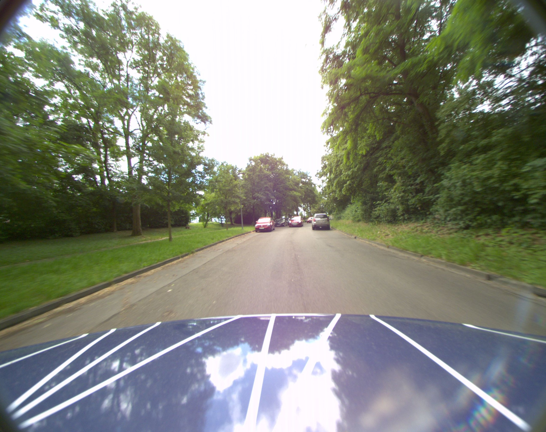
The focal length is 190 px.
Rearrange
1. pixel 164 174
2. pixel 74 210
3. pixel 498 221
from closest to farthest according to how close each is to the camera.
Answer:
pixel 498 221 < pixel 164 174 < pixel 74 210

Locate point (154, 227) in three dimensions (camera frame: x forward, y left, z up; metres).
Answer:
(21.84, 13.62, -1.07)

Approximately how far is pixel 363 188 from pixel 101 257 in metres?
16.4

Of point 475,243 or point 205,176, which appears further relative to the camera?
point 205,176

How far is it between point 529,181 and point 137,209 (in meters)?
21.5

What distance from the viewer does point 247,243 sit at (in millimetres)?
12195

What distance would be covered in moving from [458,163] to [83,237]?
22488mm

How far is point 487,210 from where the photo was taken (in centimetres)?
601

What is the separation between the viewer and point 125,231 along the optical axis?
704 inches

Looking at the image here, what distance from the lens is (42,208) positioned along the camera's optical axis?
11303mm

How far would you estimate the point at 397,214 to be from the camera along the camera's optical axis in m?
12.0

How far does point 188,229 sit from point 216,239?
564 inches

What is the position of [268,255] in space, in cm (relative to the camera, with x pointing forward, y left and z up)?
(829, 24, -160)

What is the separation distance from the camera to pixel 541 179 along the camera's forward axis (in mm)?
4337

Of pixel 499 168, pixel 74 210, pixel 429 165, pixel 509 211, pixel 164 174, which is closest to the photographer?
pixel 499 168

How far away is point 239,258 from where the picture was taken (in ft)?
26.2

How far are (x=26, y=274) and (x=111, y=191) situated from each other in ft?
40.2

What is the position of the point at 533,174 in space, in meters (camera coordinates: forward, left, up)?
(4.79, -6.48, 1.07)

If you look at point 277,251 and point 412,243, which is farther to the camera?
point 277,251

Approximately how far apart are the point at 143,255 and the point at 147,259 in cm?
103

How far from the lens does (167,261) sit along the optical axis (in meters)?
7.11

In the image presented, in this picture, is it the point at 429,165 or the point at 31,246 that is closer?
the point at 429,165

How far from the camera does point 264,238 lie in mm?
14870
